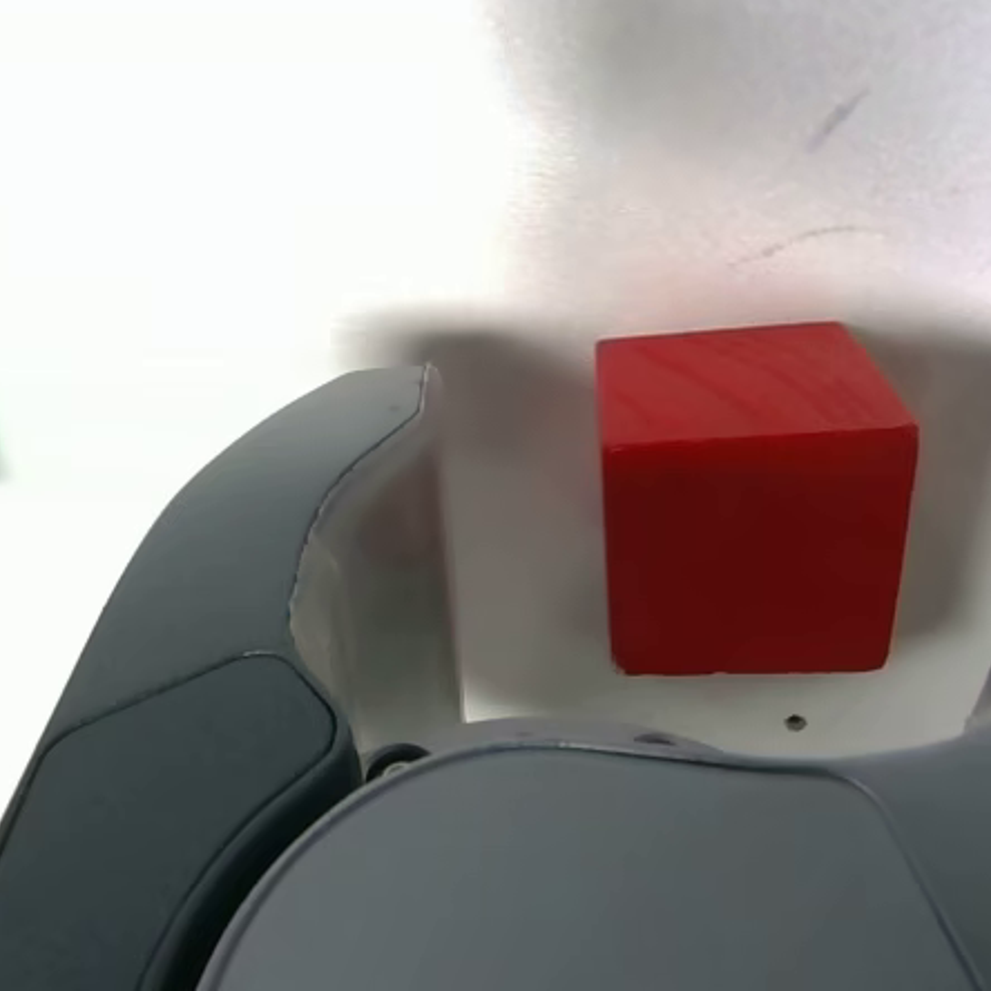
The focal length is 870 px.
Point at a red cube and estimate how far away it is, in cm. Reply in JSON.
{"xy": [751, 496], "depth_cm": 11.3}
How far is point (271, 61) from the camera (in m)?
0.135
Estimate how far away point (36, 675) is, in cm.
20.8
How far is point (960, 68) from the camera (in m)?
0.123
